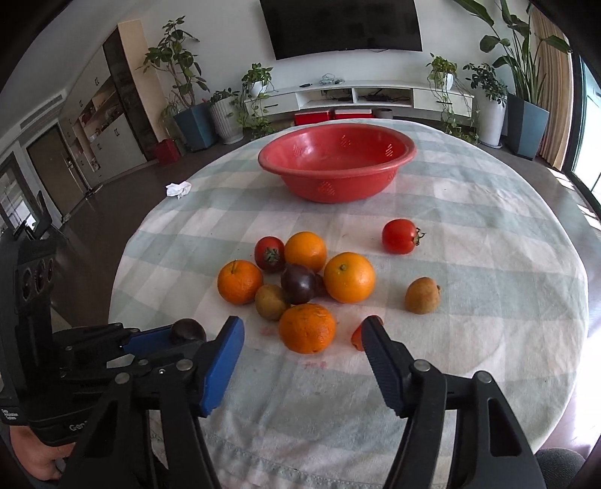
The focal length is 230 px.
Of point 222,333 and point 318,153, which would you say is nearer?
point 222,333

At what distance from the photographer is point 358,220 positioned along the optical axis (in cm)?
23.6

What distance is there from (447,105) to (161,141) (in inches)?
125.13

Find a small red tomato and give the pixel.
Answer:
(358, 337)

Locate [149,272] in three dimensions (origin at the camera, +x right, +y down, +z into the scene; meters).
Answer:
(-0.196, 0.015, 0.250)

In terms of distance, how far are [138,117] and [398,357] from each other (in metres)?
3.581

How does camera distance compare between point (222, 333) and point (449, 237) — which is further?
point (449, 237)

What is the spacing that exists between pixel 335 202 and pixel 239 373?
7.71 inches

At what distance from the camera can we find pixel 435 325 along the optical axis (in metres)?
0.146

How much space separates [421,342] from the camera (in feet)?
0.462

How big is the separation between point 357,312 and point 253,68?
2.406m

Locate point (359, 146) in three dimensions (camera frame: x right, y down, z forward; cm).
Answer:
(8.9, -17.6, 31.5)

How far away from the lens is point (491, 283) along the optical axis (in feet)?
0.499

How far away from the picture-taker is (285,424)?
0.120 metres

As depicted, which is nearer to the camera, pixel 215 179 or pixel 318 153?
pixel 318 153

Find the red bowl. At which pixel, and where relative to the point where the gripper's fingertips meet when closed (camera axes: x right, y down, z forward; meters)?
(338, 188), offset (0.035, -0.109, 0.091)

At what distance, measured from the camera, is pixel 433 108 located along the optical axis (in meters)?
1.305

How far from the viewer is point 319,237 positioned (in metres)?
0.192

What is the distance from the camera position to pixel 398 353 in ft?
0.270
